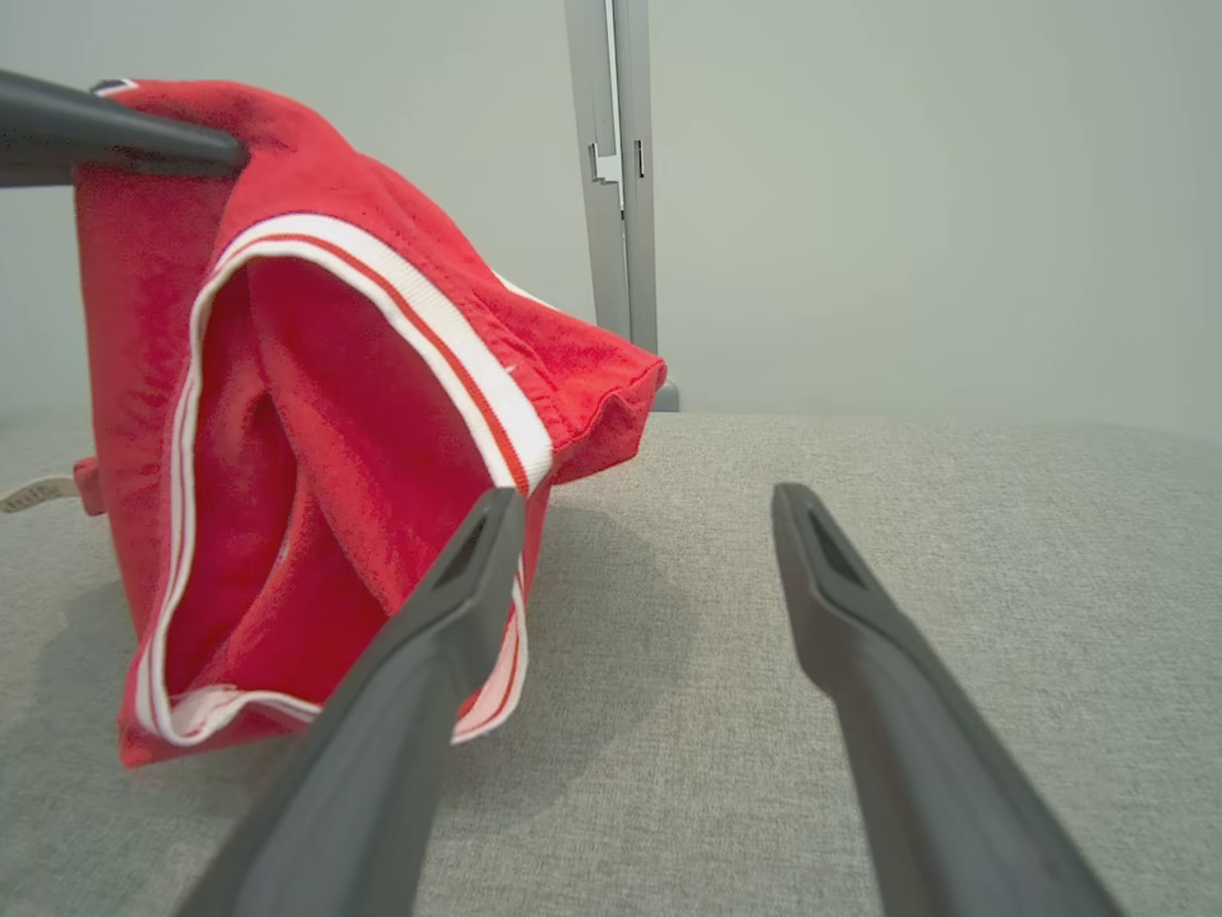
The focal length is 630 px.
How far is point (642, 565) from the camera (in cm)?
27.6
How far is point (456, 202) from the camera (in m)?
0.657
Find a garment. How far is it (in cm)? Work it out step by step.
Pixel: (344, 382)
Edges: (94, 423), (643, 421)
Size in pixels = √((643 - 94)² + (423 - 421)²) = 549 px
Real size ≈ 14.3 cm
Depth = focal length × real size / size in pixels = 630 × 14.3 / 549 = 16.4 cm
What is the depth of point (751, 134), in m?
0.605
